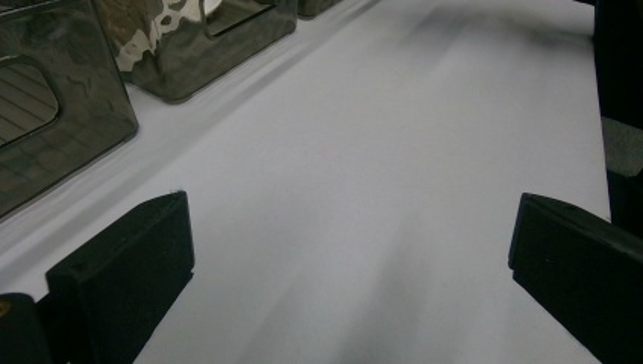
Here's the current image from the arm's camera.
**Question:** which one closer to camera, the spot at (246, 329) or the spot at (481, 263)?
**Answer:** spot at (246, 329)

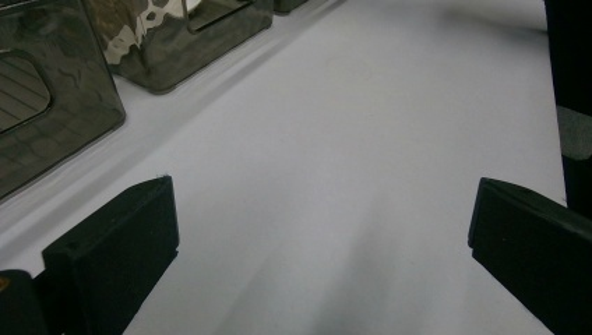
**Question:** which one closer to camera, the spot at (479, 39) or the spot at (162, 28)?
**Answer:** spot at (162, 28)

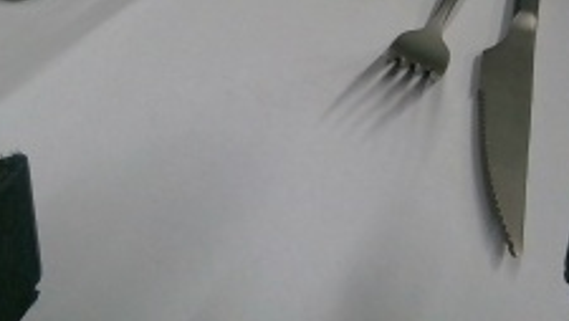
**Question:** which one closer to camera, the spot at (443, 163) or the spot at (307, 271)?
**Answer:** spot at (307, 271)

